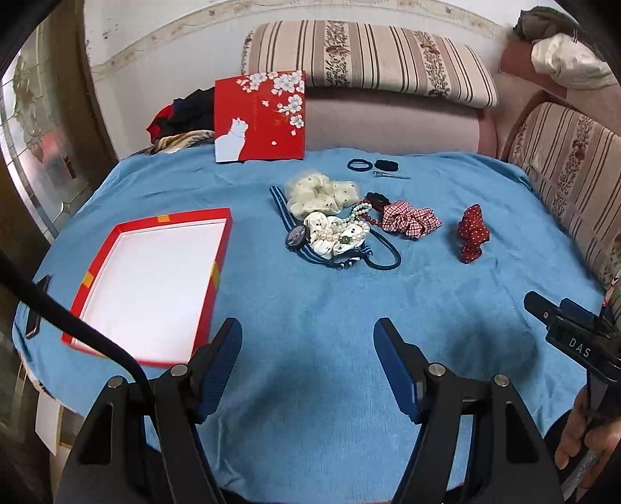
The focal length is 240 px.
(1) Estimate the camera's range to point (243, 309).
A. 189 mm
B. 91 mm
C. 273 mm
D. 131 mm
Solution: C.
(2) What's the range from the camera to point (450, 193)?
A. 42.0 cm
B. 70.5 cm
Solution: A.
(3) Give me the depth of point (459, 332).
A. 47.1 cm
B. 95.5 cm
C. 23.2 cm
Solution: C.
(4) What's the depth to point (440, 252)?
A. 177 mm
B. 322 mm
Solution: B.
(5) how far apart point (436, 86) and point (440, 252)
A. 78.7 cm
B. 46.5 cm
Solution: B.
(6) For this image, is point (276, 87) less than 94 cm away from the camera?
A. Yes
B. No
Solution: A.
